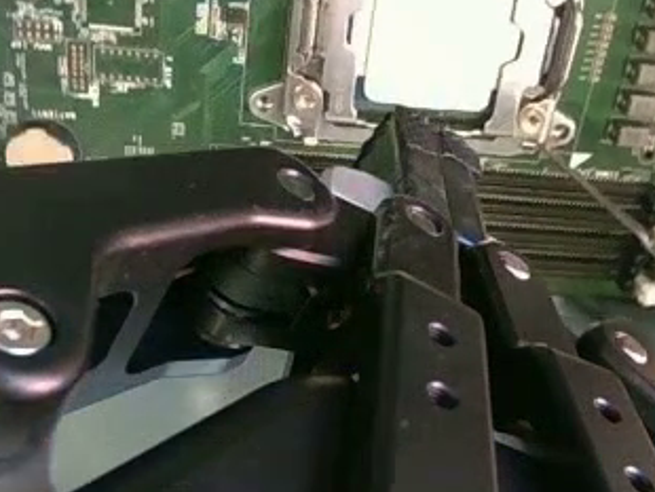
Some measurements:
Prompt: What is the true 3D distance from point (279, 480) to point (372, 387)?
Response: about 14 mm

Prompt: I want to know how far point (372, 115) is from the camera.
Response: about 250 mm

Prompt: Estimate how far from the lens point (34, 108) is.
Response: about 251 mm

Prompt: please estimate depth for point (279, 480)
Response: about 74 mm

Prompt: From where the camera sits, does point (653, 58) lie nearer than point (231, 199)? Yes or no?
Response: no

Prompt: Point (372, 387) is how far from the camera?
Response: about 82 mm

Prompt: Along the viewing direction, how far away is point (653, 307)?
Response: about 300 mm

